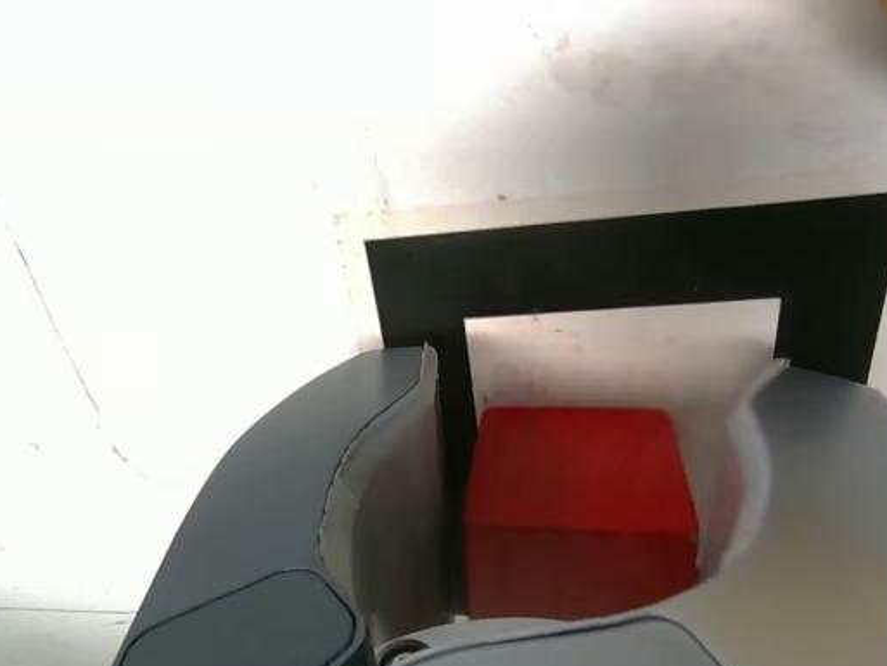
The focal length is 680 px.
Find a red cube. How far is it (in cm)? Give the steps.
Pixel: (581, 526)
Opposite edges: (465, 513), (694, 513)
Apparent size = 694 - 465 = 229 px
Physical size ≈ 3.9 cm
Distance from the camera = focal length × physical size / apparent size = 680 × 3.9 / 229 = 11.6 cm
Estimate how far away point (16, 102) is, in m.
0.132
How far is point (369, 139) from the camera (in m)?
0.125
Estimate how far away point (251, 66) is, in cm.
12.2
